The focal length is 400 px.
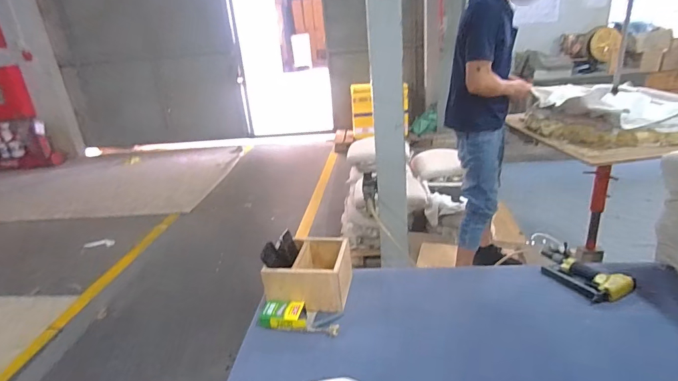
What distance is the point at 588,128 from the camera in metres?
1.417

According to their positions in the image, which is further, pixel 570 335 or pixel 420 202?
pixel 420 202

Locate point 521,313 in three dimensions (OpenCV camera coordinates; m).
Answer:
(0.479, 0.324, 1.043)

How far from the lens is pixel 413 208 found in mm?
2756

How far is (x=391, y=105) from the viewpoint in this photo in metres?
1.616

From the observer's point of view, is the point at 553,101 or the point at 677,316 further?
the point at 553,101

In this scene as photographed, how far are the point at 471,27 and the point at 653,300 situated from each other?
3.490 ft

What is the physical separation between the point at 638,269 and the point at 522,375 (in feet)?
1.871

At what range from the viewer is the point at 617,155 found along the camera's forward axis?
4.164 feet

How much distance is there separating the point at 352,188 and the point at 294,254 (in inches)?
66.95

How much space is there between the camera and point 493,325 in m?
1.010

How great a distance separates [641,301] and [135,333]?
82.81 inches

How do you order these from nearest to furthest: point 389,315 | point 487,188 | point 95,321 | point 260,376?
point 260,376 → point 389,315 → point 487,188 → point 95,321

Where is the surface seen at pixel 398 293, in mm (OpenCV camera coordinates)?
(169, 295, 1131)

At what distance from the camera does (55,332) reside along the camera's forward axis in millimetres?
2342

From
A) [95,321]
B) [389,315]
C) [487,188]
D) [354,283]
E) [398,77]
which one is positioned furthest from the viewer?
[95,321]

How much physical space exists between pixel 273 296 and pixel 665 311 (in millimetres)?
1022

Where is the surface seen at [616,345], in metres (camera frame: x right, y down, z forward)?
(0.646, 0.362, 0.924)

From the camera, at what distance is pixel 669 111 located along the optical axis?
1333 mm

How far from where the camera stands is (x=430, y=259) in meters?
2.134

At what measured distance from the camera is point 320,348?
97.0 cm

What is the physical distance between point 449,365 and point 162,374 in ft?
5.360

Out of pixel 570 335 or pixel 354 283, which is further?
pixel 354 283
